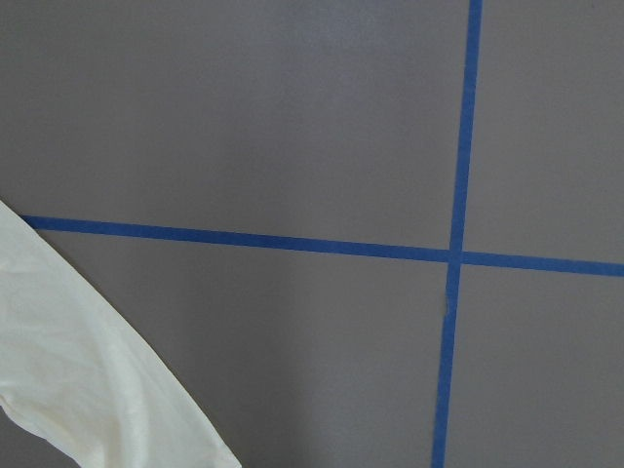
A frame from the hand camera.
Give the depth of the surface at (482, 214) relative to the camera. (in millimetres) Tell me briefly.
I'd say 350 millimetres.
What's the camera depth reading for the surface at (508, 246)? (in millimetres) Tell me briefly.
The surface at (508, 246) sits about 349 millimetres away.
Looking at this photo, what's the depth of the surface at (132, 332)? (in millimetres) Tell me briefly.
It's about 352 millimetres away.
